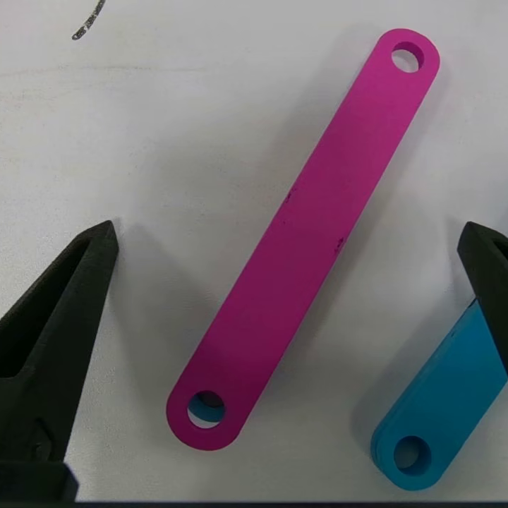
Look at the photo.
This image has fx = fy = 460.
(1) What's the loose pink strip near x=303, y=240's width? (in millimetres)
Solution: approximately 20 millimetres
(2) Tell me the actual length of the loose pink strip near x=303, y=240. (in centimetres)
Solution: approximately 13.1 centimetres
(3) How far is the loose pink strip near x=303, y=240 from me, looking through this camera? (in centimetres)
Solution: approximately 12.1 centimetres
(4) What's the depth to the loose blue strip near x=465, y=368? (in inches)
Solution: approximately 4.8 inches
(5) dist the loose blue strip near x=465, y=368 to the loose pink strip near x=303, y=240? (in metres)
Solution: approximately 0.055 metres
